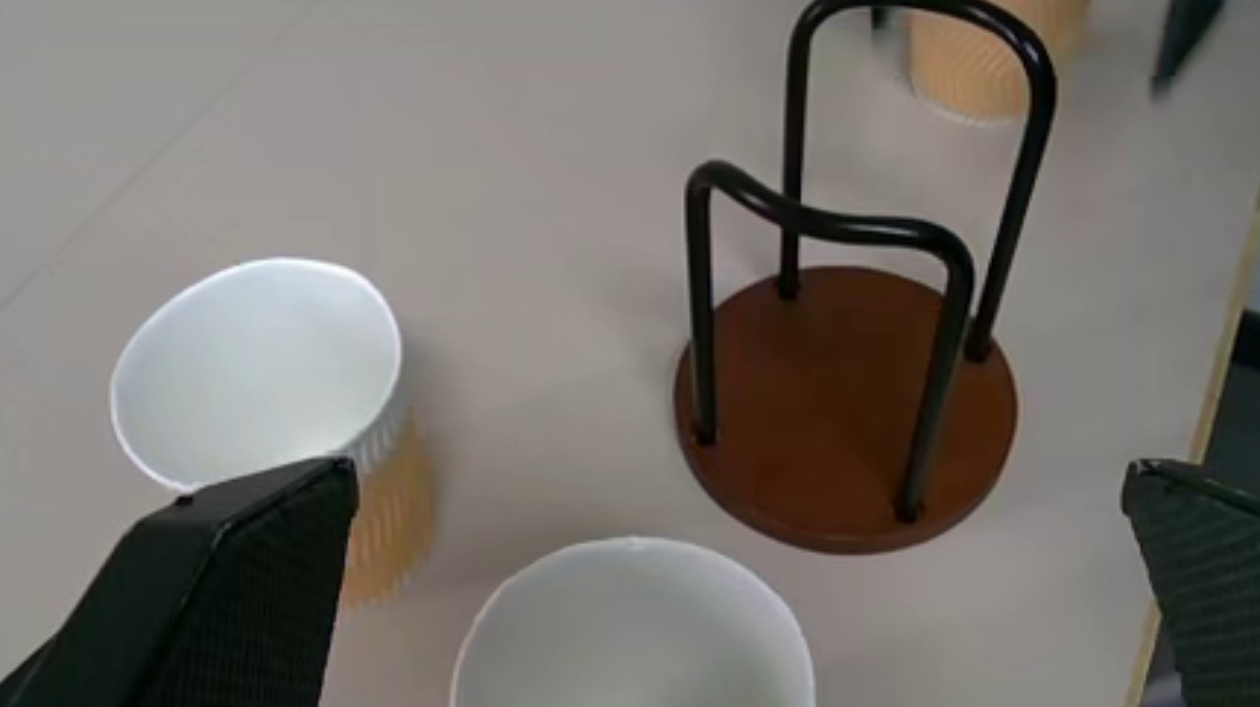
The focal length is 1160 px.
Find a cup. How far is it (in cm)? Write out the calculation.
Pixel: (267, 366)
Endpoints: (155, 309), (432, 494)
Size in pixels = √((432 - 155)² + (494 - 309)²) = 333 px
Real size ≈ 9.0 cm
Distance from the camera = focal length × real size / size in pixels = 1160 × 9.0 / 333 = 31.4 cm
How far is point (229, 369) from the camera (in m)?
0.312
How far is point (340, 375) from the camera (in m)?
0.316
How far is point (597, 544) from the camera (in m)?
0.248
